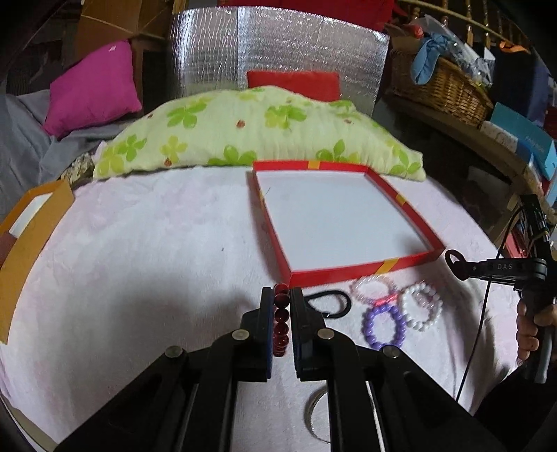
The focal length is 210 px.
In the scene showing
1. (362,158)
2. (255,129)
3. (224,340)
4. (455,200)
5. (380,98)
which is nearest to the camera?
(224,340)

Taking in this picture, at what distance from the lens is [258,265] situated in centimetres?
24.5

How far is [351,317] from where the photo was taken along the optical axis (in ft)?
0.665

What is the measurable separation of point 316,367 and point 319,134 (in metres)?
0.460

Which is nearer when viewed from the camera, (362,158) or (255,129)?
(255,129)

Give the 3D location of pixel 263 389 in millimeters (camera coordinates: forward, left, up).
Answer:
(148, 12, -127)

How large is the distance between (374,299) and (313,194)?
207 millimetres

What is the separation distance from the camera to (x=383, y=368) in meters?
0.054

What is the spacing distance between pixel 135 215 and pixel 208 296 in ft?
0.646

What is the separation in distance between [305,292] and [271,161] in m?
0.276

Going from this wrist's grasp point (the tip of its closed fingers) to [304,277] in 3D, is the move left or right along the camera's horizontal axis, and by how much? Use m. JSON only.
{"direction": "right", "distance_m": 0.026}

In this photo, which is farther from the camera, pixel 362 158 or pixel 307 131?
pixel 362 158

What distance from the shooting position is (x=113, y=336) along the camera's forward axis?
15.2cm

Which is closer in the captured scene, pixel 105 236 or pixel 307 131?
pixel 105 236

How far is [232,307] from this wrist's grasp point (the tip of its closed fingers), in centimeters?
9.1

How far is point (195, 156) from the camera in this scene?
395 millimetres

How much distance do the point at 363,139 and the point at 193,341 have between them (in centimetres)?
51.4

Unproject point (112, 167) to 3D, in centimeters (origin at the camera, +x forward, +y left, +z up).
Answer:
(35.3, 37.3, 16.1)

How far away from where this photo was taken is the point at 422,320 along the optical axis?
0.658 feet

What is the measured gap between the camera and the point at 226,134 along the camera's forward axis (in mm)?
392

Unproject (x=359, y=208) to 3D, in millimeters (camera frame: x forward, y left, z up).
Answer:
(343, -137, 51)

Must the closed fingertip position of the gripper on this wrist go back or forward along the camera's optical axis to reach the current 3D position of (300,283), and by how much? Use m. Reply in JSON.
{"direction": "forward", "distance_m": 0.085}

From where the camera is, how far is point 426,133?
0.895m

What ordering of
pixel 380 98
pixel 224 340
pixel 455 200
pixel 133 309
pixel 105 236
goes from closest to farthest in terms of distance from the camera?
1. pixel 224 340
2. pixel 133 309
3. pixel 105 236
4. pixel 455 200
5. pixel 380 98

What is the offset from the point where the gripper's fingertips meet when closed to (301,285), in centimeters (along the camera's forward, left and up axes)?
(9.0, -2.5, -1.5)

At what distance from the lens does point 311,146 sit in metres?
0.429

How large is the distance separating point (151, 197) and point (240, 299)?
0.254 m
